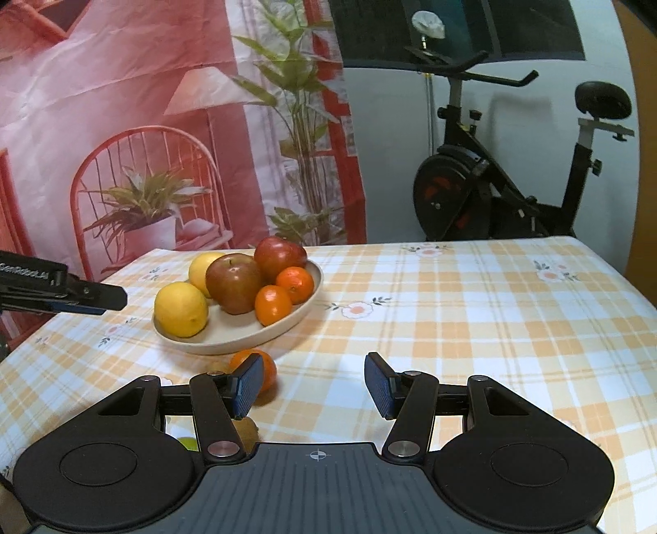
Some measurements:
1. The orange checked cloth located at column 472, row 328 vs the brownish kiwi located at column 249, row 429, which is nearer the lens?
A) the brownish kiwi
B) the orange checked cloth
A
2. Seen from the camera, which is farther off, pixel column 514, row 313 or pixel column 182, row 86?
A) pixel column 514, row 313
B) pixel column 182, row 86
B
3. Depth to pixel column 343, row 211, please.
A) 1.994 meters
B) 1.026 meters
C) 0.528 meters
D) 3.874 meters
B
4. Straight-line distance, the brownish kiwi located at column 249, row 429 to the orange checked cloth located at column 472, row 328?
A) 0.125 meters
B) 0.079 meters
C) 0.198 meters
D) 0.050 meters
C
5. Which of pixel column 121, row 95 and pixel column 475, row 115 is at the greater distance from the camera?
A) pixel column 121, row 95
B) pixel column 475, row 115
B
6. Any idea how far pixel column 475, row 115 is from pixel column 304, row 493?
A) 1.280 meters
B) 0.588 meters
A
